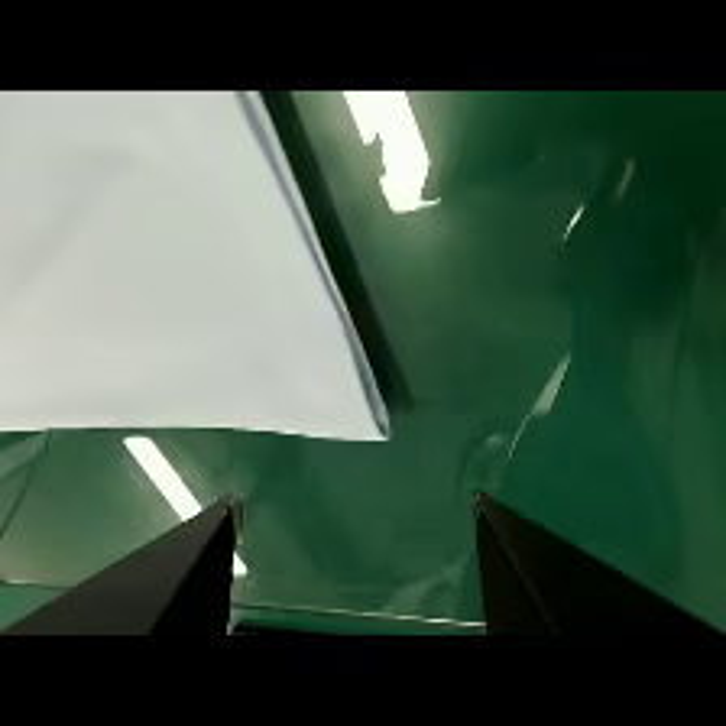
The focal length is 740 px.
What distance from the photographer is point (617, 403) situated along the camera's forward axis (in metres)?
0.232

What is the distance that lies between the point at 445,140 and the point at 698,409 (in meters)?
0.113

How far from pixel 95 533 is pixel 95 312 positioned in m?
0.152

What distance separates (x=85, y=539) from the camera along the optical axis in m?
0.382

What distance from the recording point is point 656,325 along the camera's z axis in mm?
211

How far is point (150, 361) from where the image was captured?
27.2 cm

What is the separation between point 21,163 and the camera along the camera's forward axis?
0.228m

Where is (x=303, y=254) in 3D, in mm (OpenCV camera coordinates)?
(-4, -44, 221)

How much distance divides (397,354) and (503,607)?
10.8 centimetres

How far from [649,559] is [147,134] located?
0.225m

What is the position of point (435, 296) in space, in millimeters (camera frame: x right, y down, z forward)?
(36, -32, 223)

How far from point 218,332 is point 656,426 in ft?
0.474

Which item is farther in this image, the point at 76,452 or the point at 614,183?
the point at 76,452

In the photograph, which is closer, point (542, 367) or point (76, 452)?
point (542, 367)

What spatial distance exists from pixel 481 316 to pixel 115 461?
0.180 metres

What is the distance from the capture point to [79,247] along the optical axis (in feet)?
0.804

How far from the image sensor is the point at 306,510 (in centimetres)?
31.1

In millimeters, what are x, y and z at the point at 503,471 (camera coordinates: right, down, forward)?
(67, 24, 264)

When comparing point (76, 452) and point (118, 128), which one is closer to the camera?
point (118, 128)

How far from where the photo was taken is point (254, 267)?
0.752 ft

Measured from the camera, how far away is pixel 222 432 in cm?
29.3
